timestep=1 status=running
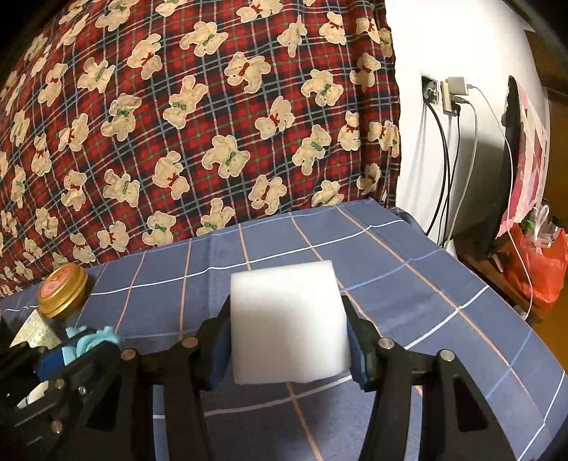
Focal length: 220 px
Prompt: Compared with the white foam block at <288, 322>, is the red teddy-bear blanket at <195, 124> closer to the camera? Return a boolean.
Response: false

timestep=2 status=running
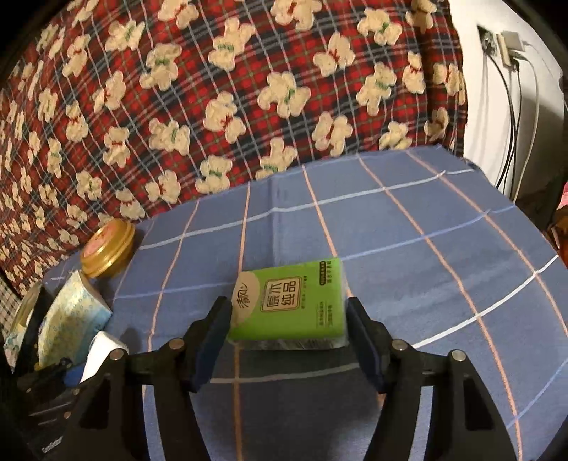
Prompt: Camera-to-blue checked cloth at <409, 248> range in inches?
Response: ~6.7 inches

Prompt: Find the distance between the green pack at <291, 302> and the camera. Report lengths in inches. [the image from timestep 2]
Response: ~4.4 inches

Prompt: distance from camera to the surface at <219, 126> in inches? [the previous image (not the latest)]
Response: ~11.2 inches

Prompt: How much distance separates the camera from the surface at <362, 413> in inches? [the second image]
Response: ~3.6 inches

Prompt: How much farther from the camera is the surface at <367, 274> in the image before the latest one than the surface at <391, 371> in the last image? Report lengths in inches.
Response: 7.0 inches

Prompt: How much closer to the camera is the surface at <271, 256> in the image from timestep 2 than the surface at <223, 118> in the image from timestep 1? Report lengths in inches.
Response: 2.9 inches

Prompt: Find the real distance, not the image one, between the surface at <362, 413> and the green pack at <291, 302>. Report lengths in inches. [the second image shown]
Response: ~3.2 inches

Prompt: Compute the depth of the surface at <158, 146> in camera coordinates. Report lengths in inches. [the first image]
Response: ~10.5 inches

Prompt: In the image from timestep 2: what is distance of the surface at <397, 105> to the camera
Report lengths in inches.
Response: ~10.6 inches

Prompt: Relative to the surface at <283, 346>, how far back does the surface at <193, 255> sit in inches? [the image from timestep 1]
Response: ~8.8 inches

